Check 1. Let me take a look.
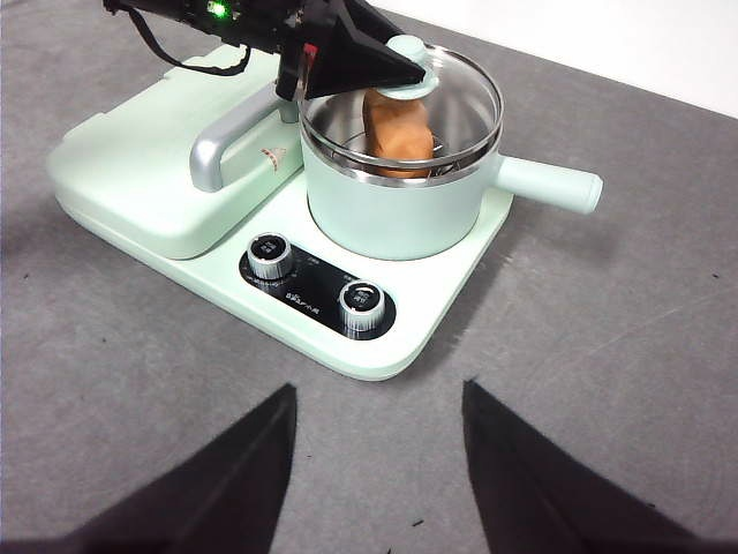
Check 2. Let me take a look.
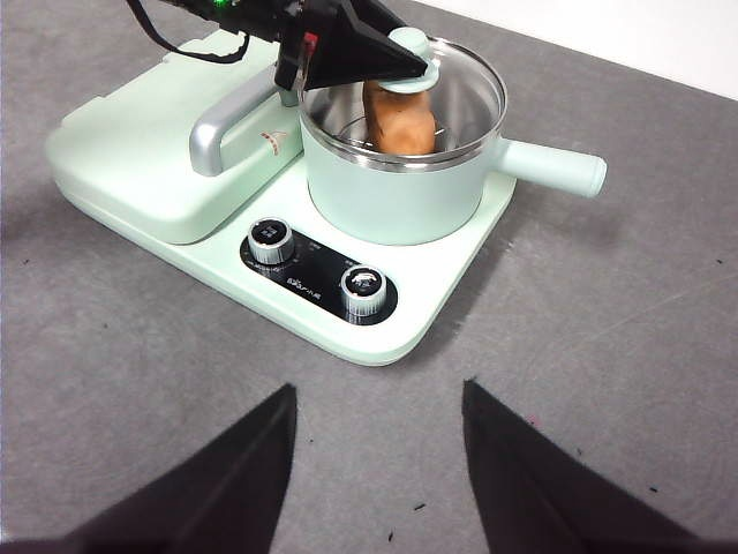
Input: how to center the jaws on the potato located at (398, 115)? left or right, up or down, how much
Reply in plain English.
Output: The horizontal and vertical correction to target the potato located at (398, 115) is 1.5 cm to the right and 4.2 cm up.
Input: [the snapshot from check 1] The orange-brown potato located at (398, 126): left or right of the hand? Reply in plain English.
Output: For alignment with the orange-brown potato located at (398, 126), the direction of travel is right.
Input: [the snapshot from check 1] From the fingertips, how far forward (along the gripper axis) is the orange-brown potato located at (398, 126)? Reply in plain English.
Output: The gripper's remaining advance to be level with the orange-brown potato located at (398, 126) is 30.6 cm.
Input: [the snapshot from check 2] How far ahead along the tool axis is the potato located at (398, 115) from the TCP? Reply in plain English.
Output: The remaining forward travel before the fingers are even with the potato located at (398, 115) is 30.5 cm.
